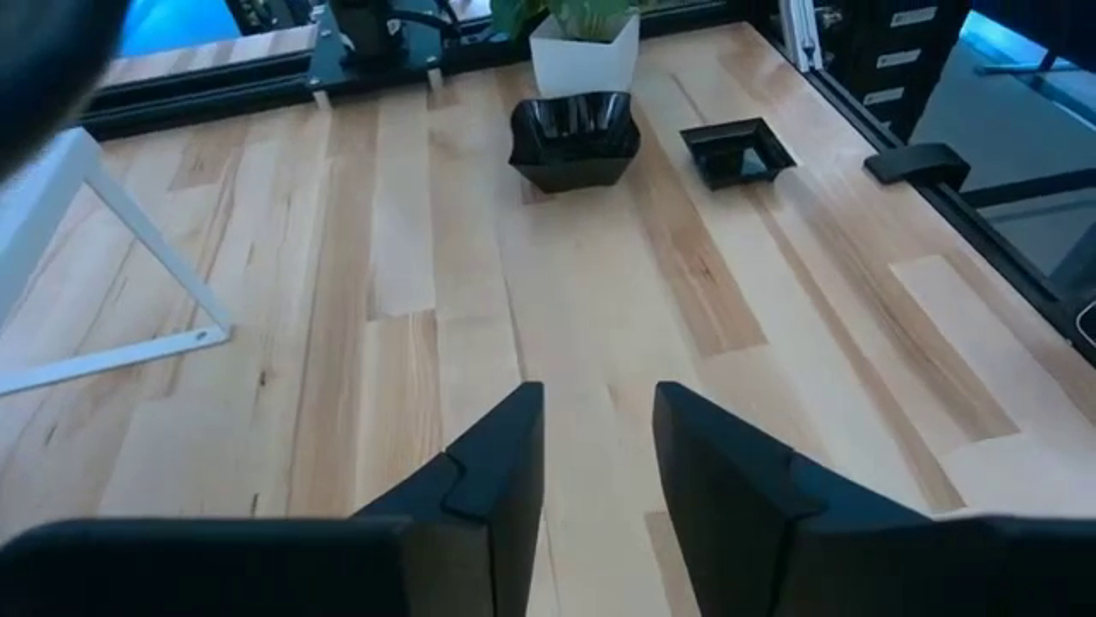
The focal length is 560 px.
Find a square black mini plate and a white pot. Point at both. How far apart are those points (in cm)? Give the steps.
Square black mini plate: pixel (740, 155), depth ≈ 39.4 cm
White pot: pixel (579, 67), depth ≈ 41.6 cm
Offset in the image plane ≈ 13.4 cm
Depth offset = 41.6 − 39.4 = 2.2 cm
Straight-line distance = √(offset in the image plane² + depth offset²) = √(13.4² + 2.2²) = 13.6 cm
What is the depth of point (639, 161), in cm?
41.1
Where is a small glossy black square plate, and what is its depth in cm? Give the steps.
Location: (576, 131)
Edge pixels: (513, 149), (639, 135)
Size in the image = √((639 − 513)² + (149 − 135)²) = 127 px
True size ≈ 8.8 cm
Depth = focal length × true size / size in the image = 560 × 8.8 / 127 = 38.8 cm
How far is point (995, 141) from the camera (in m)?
1.749
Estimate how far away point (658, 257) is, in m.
0.346
